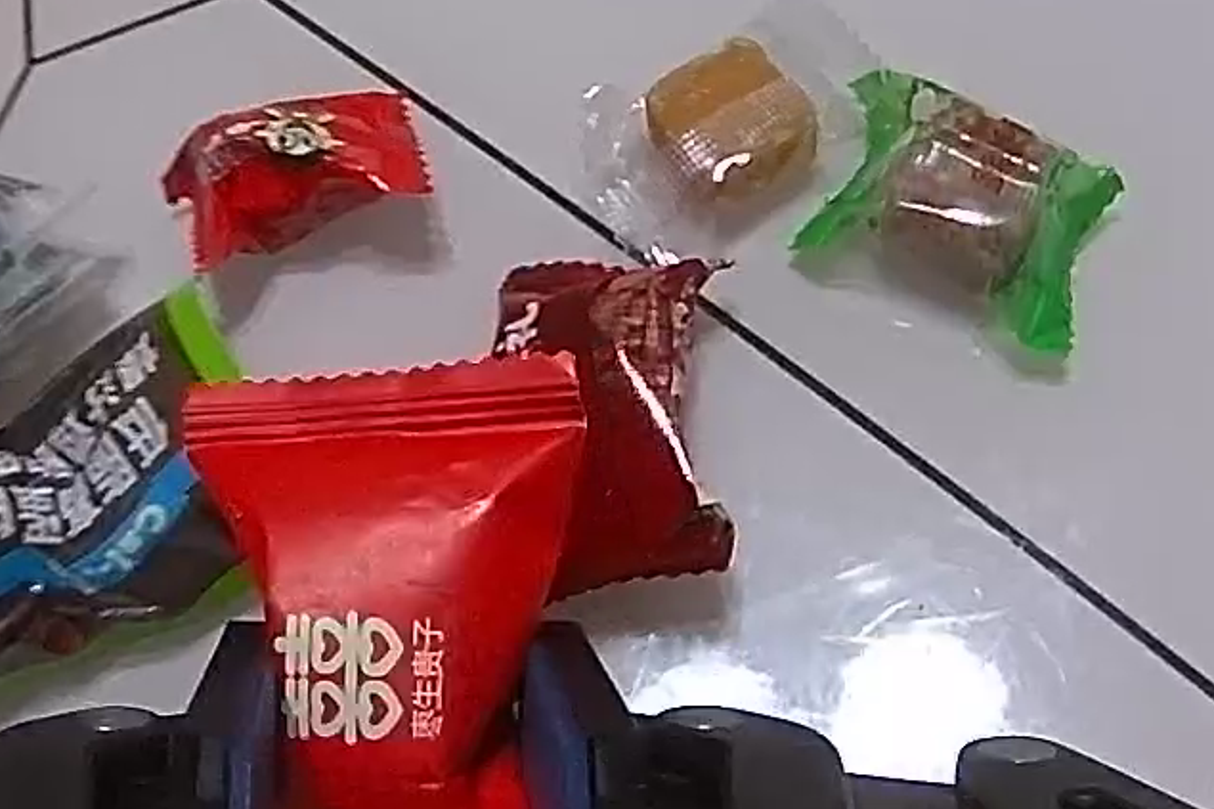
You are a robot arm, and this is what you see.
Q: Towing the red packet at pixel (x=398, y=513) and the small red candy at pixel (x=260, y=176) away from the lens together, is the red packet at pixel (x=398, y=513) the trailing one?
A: Yes
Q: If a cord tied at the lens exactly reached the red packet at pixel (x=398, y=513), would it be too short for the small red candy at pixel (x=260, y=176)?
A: Yes
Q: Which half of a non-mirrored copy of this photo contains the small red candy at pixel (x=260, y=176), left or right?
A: Left
